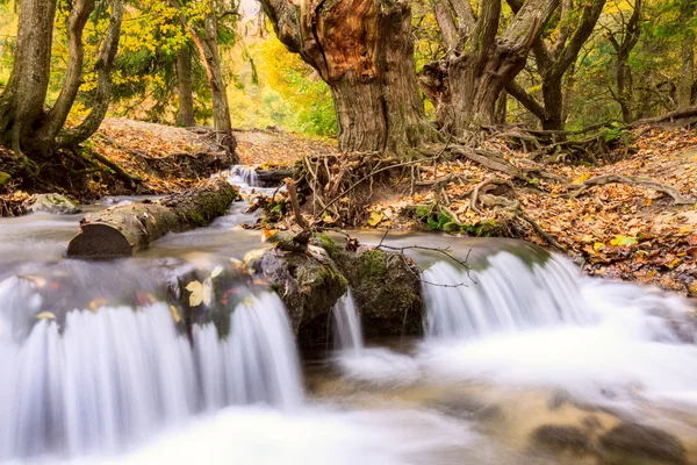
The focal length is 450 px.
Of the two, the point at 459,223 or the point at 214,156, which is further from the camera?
the point at 214,156

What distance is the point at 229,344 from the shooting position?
330 centimetres

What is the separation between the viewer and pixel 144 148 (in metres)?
11.5

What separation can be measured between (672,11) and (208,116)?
718 inches

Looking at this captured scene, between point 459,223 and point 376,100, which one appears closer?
point 459,223

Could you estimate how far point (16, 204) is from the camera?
6082 mm

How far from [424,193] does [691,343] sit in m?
4.05

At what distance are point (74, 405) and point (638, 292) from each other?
5436 millimetres

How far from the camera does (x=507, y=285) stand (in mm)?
4895

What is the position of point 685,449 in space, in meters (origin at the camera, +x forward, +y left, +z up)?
(2.68, -2.01, -1.29)

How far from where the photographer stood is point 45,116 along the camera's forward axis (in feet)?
24.4

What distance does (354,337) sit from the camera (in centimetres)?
414

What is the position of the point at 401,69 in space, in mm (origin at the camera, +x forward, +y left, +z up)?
(8031, -945, 2918)

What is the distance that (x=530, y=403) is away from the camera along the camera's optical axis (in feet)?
10.4

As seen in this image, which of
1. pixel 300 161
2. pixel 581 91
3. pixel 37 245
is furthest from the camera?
pixel 581 91

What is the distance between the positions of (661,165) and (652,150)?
1.59 meters

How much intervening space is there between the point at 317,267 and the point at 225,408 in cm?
121

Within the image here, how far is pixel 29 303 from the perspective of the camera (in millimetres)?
2768

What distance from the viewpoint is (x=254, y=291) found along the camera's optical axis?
3.40 metres

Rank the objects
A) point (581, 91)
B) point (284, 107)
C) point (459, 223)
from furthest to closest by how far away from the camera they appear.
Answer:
point (284, 107), point (581, 91), point (459, 223)

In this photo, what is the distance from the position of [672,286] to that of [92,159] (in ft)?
31.2

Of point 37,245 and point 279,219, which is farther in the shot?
point 279,219

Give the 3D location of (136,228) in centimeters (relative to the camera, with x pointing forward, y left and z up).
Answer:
(401, 189, 4)
